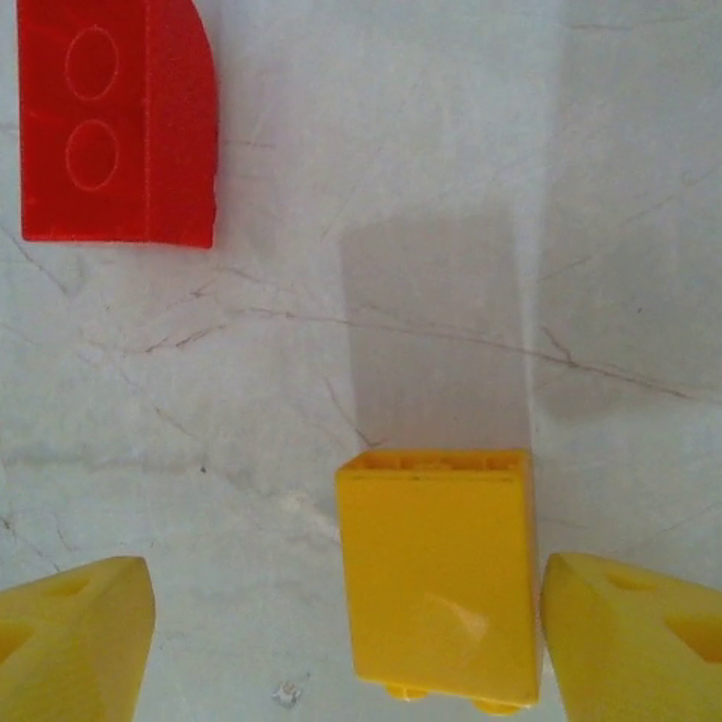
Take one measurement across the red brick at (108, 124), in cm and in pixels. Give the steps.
Real size ≈ 3.7 cm
Endpoints: (20, 124), (217, 124)
Size in the image = 217 - 20 = 197 px
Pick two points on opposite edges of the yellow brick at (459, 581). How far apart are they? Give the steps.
Real size ≈ 3.1 cm
Endpoints: (346, 586), (532, 578)
Size in the image = √((532 - 346)² + (586 - 578)²) = 186 px
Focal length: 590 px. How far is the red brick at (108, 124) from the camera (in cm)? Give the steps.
Depth = focal length · real size / size in the image = 590 · 3.7 / 197 = 11.1 cm
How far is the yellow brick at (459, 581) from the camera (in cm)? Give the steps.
Depth = focal length · real size / size in the image = 590 · 3.1 / 186 = 9.8 cm
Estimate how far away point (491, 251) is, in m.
0.103
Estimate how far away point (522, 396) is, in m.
0.103
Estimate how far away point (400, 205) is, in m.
0.108
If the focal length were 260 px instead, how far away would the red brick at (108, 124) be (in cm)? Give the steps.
Depth = focal length · real size / size in the image = 260 · 3.7 / 197 = 4.9 cm
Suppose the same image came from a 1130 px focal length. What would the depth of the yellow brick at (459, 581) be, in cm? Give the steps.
Depth = focal length · real size / size in the image = 1130 · 3.1 / 186 = 18.8 cm
